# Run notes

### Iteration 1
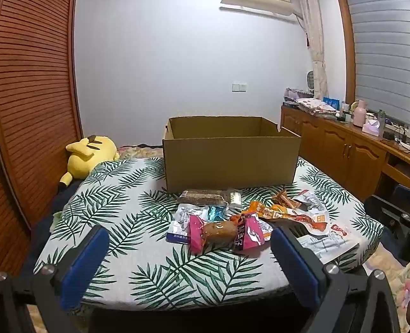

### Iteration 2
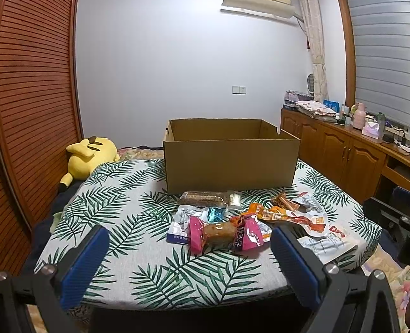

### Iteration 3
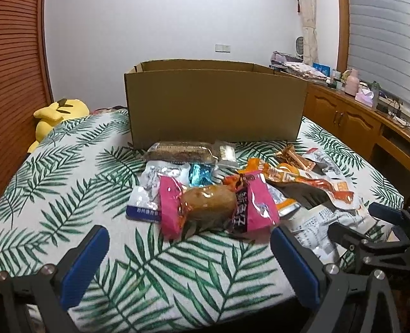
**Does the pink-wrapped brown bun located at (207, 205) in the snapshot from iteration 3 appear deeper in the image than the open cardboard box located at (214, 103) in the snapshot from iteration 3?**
no

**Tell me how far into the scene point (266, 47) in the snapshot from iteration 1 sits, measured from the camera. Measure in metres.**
1.967

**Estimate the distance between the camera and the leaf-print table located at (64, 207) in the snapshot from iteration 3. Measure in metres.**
0.185

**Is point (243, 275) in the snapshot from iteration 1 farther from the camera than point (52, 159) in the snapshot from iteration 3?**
no

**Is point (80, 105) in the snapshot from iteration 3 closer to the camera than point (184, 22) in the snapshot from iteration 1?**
yes

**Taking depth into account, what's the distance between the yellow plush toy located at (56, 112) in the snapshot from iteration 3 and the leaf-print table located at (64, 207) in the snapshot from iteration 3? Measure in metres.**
0.840

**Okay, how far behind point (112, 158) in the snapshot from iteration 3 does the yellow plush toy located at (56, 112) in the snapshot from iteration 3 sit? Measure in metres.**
0.453

